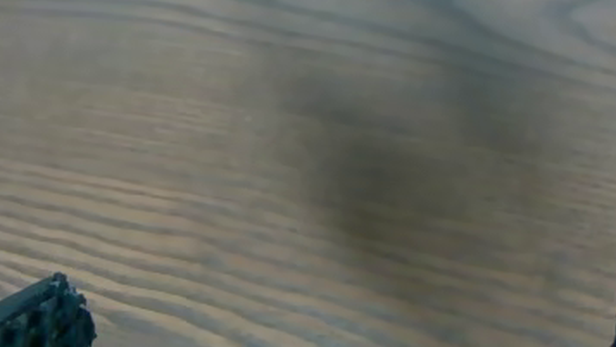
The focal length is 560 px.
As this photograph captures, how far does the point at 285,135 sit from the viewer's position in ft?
1.154

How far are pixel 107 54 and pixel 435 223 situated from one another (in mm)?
249

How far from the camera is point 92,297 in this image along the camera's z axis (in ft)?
1.082

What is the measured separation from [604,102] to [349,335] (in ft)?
0.685

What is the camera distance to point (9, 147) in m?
0.374

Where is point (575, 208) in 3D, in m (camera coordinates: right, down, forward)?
(0.153, 0.020, 0.310)

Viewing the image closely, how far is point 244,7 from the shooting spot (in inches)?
15.50

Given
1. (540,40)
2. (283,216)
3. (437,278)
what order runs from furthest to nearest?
(540,40) → (283,216) → (437,278)

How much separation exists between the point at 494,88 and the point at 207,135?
0.602ft

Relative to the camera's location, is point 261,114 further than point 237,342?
Yes

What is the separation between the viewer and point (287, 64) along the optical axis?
371 mm

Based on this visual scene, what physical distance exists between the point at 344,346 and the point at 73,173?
0.645 ft

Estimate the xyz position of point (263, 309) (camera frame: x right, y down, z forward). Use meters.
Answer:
(-0.023, 0.073, 0.314)

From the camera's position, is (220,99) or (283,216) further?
(220,99)

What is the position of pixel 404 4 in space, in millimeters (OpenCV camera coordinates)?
(67, -118, 377)

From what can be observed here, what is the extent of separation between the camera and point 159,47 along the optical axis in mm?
389

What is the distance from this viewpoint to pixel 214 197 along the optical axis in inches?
13.48

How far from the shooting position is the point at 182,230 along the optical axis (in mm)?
337

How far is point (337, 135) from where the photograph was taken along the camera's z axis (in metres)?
0.347

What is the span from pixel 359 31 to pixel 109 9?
0.183 meters

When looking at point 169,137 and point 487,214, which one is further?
point 169,137

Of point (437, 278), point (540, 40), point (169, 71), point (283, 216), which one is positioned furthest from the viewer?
point (169, 71)

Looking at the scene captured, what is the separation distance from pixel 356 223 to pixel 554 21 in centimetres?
19.3
